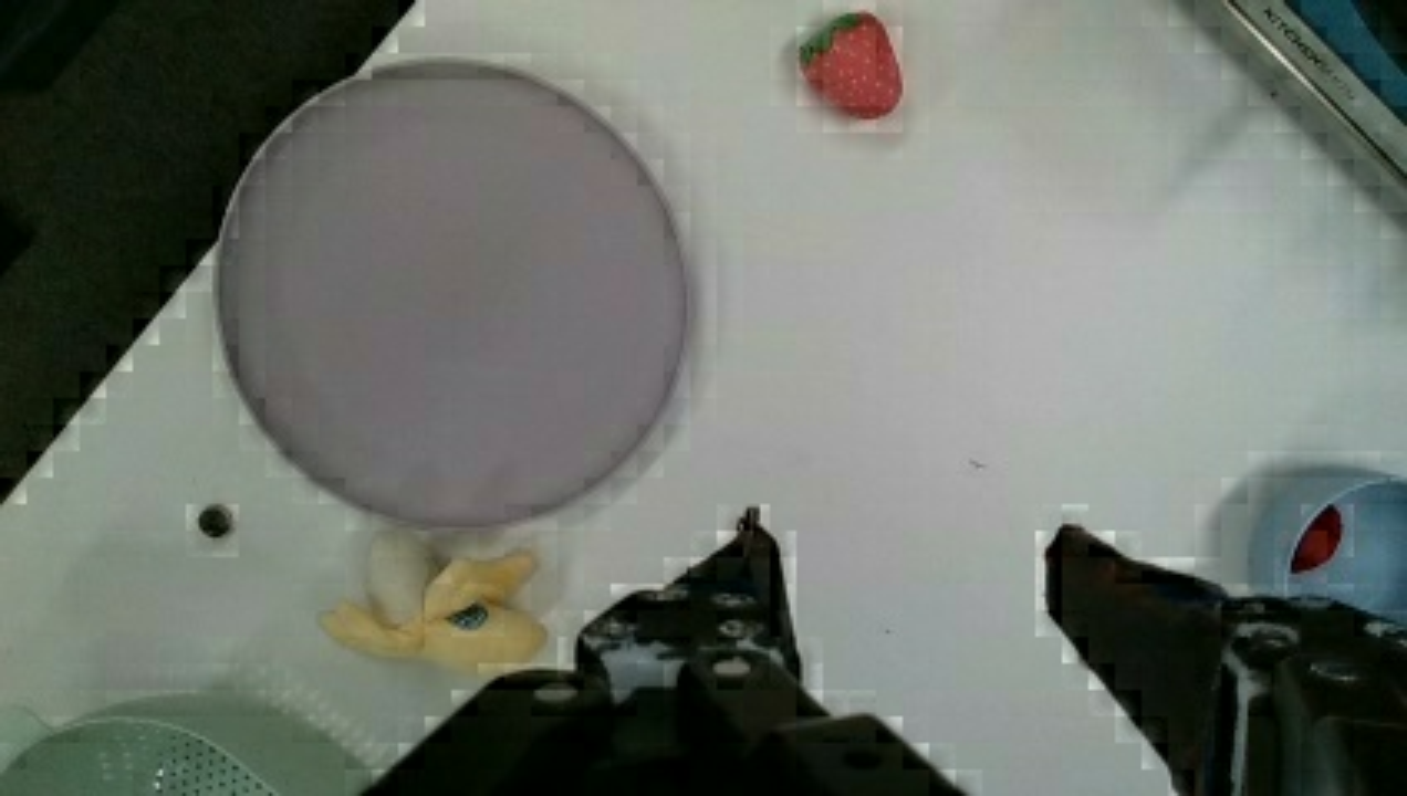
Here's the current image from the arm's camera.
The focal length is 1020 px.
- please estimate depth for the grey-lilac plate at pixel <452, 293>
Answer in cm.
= 49.0
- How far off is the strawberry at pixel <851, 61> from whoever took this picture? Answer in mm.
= 496
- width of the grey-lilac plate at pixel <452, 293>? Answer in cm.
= 22.0
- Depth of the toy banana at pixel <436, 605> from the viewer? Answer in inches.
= 19.5
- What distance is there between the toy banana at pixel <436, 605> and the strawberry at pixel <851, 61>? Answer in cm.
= 33.1
